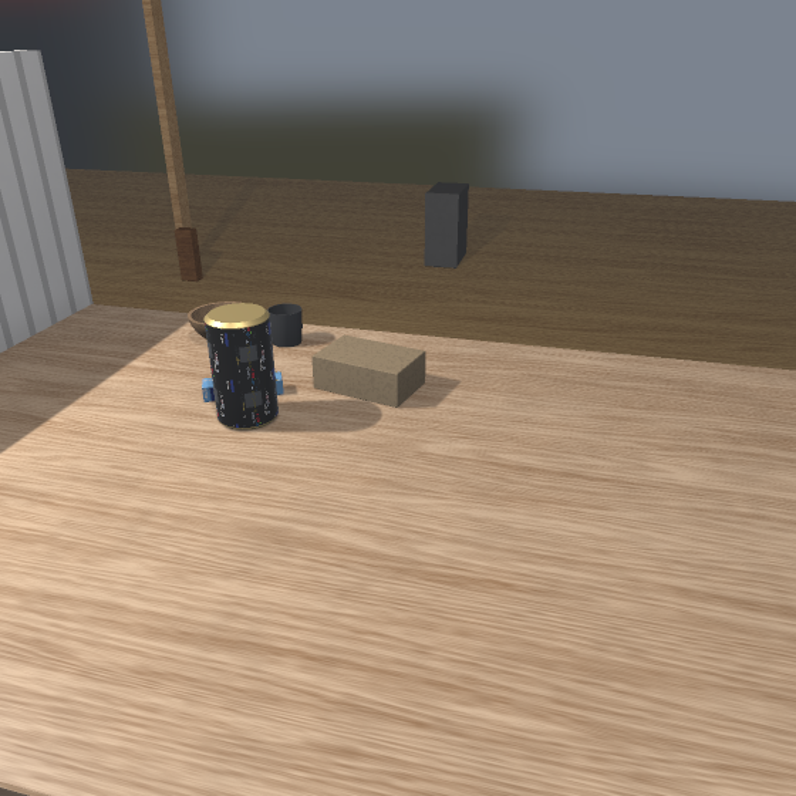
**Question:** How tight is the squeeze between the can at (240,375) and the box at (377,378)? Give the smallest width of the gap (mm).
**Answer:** 62

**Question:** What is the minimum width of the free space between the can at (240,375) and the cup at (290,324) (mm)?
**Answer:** 157

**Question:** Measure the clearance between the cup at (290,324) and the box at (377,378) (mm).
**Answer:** 92

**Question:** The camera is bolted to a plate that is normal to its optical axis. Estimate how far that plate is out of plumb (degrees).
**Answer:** 27

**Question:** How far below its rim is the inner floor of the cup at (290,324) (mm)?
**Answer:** 44

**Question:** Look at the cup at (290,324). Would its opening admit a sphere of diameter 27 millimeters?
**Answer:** yes

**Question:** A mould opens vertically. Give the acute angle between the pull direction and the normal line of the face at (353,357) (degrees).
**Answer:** 2

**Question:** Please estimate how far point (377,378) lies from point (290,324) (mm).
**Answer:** 200

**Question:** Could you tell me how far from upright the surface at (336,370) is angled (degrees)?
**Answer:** 0

